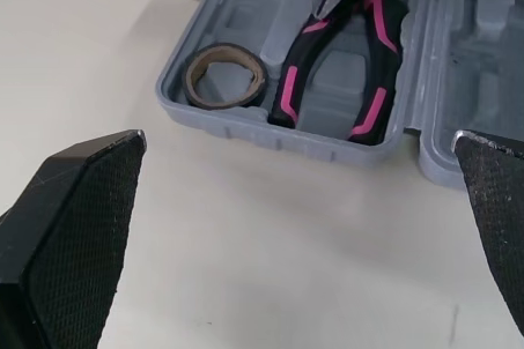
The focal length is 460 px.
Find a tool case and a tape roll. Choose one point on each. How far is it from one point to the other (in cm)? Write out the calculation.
Tool case: at (480, 69), depth ≈ 23.3 cm
Tape roll: at (218, 52), depth ≈ 24.2 cm
Offset across the image ≈ 13.6 cm
Depth offset = 24.2 - 23.3 = 0.9 cm
Distance = √(offset across the image² + depth offset²) = √(13.6² + 0.9²) = 13.6 cm
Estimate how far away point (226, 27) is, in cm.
26.4
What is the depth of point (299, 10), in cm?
26.5
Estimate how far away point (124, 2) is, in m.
0.29
